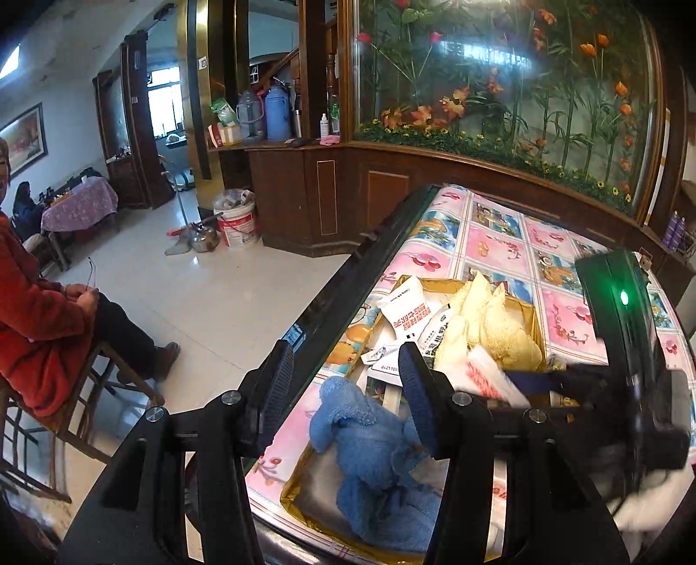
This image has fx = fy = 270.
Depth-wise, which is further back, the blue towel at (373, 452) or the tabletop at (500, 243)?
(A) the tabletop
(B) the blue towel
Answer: A
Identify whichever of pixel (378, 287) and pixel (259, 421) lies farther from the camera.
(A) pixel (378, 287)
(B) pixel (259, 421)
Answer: A
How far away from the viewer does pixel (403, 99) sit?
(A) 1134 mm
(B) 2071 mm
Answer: A
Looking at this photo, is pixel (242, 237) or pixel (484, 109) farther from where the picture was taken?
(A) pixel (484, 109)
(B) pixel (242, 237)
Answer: B
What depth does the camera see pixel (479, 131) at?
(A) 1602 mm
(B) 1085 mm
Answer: B
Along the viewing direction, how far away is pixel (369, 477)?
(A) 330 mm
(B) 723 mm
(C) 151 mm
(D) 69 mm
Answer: C
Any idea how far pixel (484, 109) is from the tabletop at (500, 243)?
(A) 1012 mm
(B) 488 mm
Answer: A
